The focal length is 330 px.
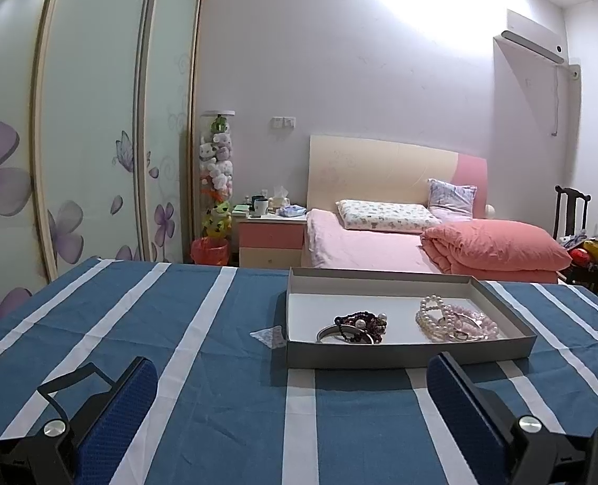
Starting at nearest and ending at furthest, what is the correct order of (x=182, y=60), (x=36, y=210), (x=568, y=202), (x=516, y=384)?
1. (x=516, y=384)
2. (x=36, y=210)
3. (x=182, y=60)
4. (x=568, y=202)

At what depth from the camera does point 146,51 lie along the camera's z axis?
1.33 m

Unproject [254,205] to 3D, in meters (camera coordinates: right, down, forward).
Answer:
(-0.317, -0.262, 2.294)

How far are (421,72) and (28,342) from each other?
2.77 m

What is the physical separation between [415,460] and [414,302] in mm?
303

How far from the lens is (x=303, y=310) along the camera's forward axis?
1.488 ft

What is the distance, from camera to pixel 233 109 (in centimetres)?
227.2

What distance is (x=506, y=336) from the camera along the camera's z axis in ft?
1.28

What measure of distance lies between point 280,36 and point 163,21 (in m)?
0.96

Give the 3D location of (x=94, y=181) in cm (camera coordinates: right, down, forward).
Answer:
(-83.6, -26.6, 113.2)

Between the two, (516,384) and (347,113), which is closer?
(516,384)

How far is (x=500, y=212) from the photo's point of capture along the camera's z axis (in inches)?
99.51

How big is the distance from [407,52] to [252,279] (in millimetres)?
2453

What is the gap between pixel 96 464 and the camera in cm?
5.7

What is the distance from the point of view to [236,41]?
2119mm

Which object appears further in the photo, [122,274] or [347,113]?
[347,113]

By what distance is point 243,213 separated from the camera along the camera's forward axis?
216.7 centimetres

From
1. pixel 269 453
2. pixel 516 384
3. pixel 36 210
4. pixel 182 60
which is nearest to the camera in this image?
pixel 269 453

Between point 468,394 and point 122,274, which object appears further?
point 122,274

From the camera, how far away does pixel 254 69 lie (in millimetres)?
2192

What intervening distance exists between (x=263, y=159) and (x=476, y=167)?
1.73m

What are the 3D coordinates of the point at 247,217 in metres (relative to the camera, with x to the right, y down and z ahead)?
(-0.346, -0.170, 2.173)

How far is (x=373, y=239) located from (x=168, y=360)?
5.458 feet
